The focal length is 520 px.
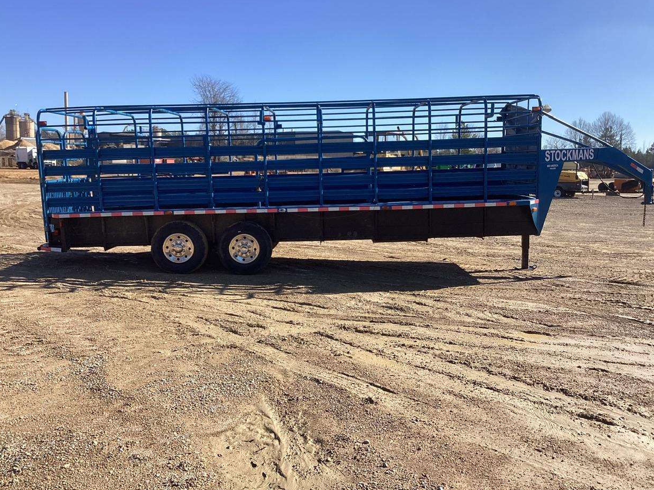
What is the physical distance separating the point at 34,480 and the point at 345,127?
778 centimetres

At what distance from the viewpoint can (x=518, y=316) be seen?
7.39 metres

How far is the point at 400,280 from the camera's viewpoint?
9755 millimetres

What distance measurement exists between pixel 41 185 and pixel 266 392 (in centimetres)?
767

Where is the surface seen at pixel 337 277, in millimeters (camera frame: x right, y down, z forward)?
(208, 625, 10043)

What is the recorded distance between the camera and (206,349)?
19.8 ft

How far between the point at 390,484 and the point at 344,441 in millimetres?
623

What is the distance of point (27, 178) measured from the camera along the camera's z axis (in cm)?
4019

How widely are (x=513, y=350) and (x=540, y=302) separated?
242 cm

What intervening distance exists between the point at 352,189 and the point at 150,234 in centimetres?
412

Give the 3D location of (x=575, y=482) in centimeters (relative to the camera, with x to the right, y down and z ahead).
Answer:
(168, 161, 350)

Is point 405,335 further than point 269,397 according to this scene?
Yes

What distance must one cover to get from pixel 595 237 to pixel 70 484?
15.4 metres

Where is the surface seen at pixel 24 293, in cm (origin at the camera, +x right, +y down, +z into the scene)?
(-500, 80, 857)

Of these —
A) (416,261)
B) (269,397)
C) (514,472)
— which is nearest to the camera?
(514,472)

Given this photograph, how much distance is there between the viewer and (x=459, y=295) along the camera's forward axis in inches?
339

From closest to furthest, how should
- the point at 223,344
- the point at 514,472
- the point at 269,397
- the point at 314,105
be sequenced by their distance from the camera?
the point at 514,472 < the point at 269,397 < the point at 223,344 < the point at 314,105

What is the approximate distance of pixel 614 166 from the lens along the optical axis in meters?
10.2

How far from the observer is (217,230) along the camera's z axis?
10.3m

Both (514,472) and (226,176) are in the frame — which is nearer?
(514,472)

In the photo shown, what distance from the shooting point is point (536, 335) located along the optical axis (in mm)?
6552

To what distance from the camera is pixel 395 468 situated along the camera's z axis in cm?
364

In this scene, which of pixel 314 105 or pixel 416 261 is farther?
pixel 416 261
